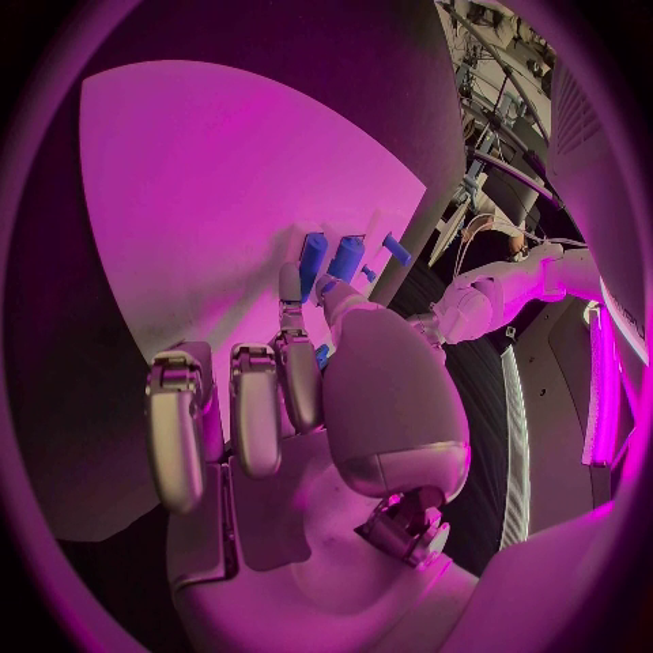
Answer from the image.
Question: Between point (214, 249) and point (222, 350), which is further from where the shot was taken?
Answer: point (222, 350)

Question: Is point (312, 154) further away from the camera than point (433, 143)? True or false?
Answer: false

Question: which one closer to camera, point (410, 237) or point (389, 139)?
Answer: point (389, 139)

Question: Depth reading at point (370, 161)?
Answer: roughly 13.1 centimeters

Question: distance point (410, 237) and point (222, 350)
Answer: roughly 40.9 centimeters

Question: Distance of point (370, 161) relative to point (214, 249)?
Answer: roughly 13.7 centimeters

